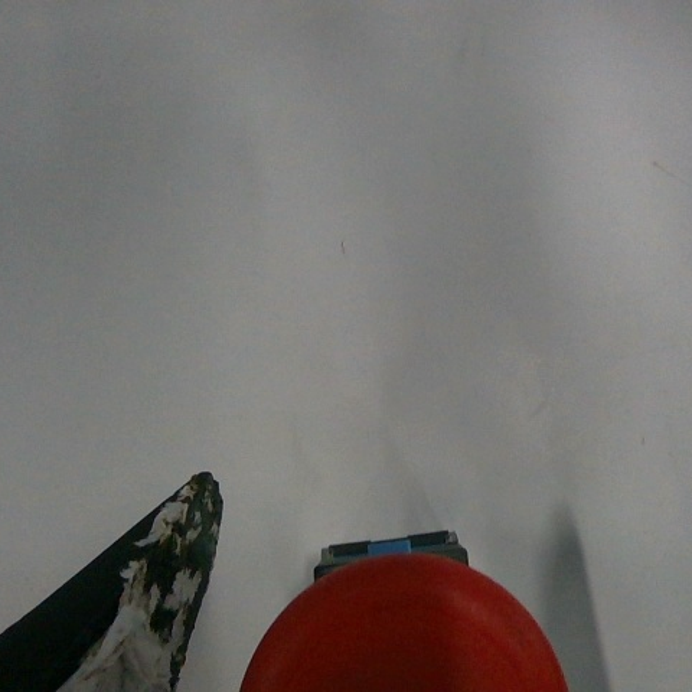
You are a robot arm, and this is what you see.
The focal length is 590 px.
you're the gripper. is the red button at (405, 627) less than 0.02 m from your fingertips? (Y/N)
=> N.
